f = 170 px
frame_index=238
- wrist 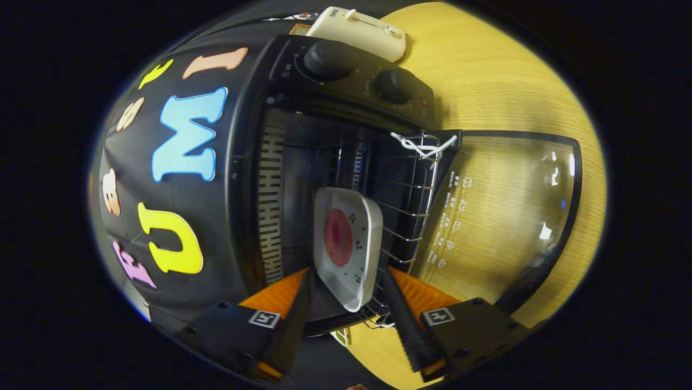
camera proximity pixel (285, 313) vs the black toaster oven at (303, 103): Pixel (285, 313)
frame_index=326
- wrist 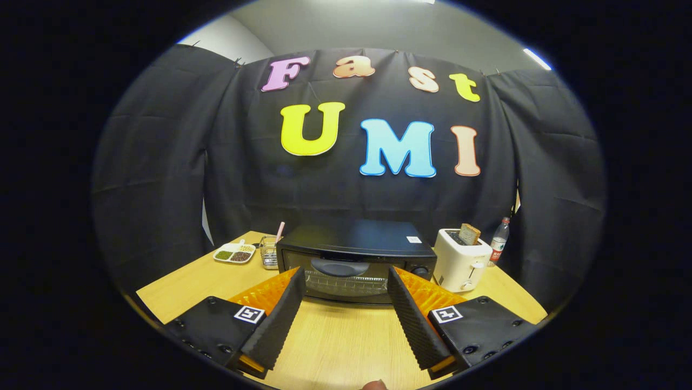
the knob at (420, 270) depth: 28.2 cm
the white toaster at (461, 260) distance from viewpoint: 33.9 cm
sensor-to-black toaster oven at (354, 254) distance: 29.8 cm
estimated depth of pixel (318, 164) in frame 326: 82.1 cm
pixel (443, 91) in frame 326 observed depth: 69.4 cm
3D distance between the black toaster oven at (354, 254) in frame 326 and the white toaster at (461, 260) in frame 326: 27.6 cm
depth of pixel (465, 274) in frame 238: 13.5 cm
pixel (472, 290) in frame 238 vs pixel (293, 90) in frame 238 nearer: Pixel (293, 90) in frame 238
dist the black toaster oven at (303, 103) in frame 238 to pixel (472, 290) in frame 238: 24.5 cm
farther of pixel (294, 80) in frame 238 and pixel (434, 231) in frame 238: Pixel (434, 231) in frame 238
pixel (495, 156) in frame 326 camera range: 68.2 cm
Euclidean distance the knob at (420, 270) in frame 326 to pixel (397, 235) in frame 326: 12.4 cm
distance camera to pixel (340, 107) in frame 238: 10.6 cm
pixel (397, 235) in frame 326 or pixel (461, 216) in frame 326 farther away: Pixel (461, 216) in frame 326
